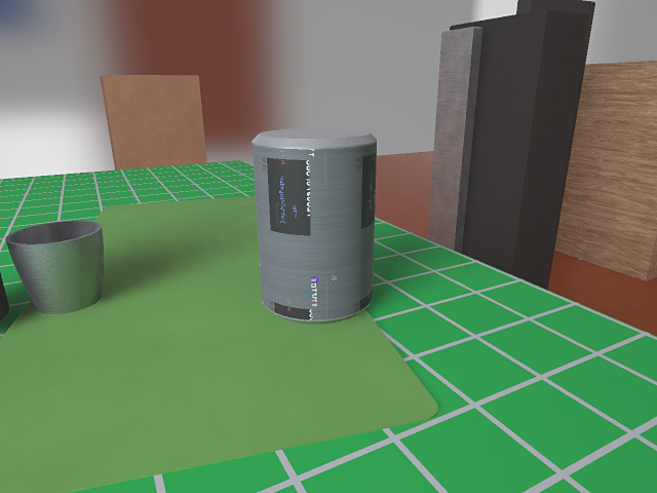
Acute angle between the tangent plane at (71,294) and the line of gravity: 12 deg
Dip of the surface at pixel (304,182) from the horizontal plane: 90 deg
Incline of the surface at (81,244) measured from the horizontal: 88 deg
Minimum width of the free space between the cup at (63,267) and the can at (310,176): 10.4 cm
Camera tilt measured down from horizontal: 19 deg
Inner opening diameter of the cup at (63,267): 5.0 cm
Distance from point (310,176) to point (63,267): 16.4 cm
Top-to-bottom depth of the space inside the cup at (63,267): 4.6 cm
